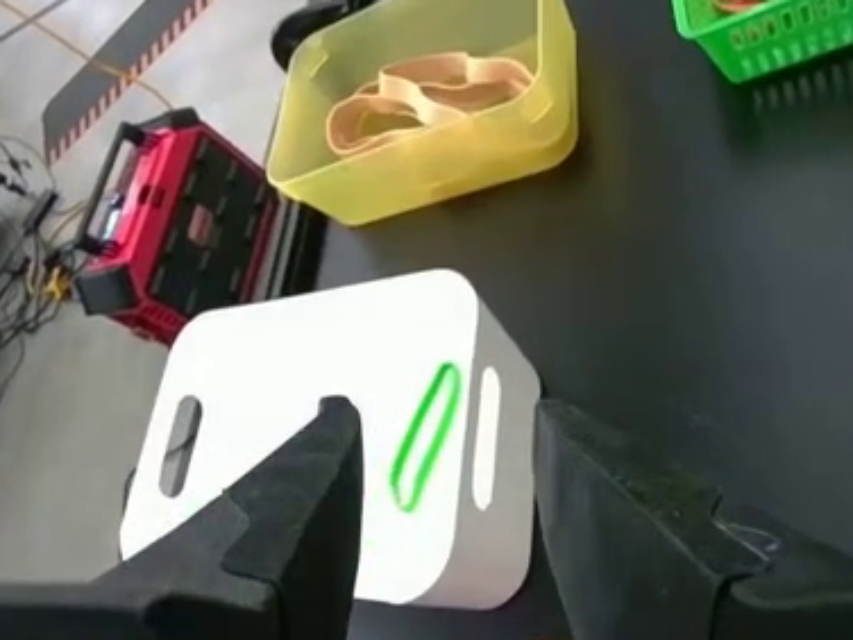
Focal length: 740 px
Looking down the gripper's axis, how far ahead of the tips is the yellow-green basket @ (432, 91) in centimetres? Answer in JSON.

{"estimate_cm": 38.7}

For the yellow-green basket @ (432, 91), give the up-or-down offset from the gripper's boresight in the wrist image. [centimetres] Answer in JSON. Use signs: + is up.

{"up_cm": 2.1}

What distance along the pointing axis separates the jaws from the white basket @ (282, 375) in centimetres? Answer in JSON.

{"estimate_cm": 29.1}

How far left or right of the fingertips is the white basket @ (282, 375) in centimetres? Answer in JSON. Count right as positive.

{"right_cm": -7.0}

